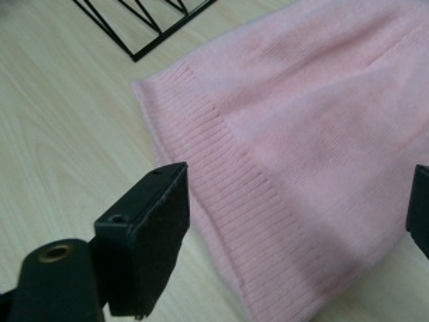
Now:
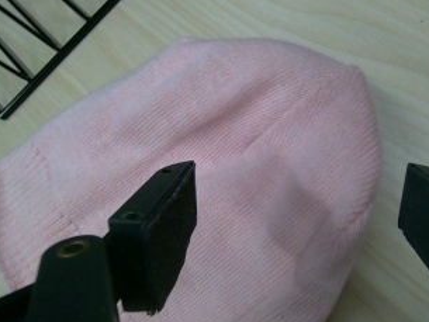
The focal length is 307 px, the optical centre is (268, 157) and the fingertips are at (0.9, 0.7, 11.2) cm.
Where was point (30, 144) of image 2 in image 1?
[180, 63]
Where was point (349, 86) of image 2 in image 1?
out of view
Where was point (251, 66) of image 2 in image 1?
[382, 2]
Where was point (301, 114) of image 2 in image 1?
[418, 36]
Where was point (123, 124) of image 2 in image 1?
[272, 42]
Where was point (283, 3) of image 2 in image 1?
out of view
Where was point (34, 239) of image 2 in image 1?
[188, 125]
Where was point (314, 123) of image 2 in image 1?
[428, 42]
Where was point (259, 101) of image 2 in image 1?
[383, 29]
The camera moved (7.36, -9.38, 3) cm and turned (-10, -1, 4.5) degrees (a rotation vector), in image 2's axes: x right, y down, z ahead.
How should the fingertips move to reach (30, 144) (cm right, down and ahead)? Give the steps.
Same point in image 1: (180, 63)
Lens distortion: small
Corrected for the turn = (180, 63) rotated by (10, 1, -4.5) degrees = (170, 9)
Parallax in x = 170 - 30 = 140 px
Pixels from centre = 170 - 268 = -98 px
Depth = (focal length × move right - pixels from centre × move ahead) / parallax = (307 × 7.36 - (-98) × 3) / 140 = (2259.52 - (-294)) / 140 = 2553.52 / 140 = 18.2 cm
Right of the camera ≈ -14.3 cm
Down from the camera ≈ -0.8 cm
From the fingertips = (right, down, depth) - fingertips = (-14.3, -0.8, 18.2) - (0.9, 0.7, 11.2) = (-15.2, -1.5, 7.0) cm
Would closing now pinch that exact spot? no
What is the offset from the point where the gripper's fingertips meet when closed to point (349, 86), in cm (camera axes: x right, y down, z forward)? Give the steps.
Same point in image 1: out of view, so can't triangulate
Depth ≈ 14.0 cm
Right of the camera = (x - centre x) × depth / focal length = (349 - 268) × 14.0 / 307 = 3.7 cm
Down from the camera = (y - centre y) × depth / focal length = (86 - 157) × 14.0 / 307 = -3.2 cm
From the fingertips = (right, down, depth) - fingertips = (3.7, -3.2, 14.0) - (0.9, 0.7, 11.2) = (2.8, -3.9, 2.8) cm
Would closing now pinch that exact spot? no
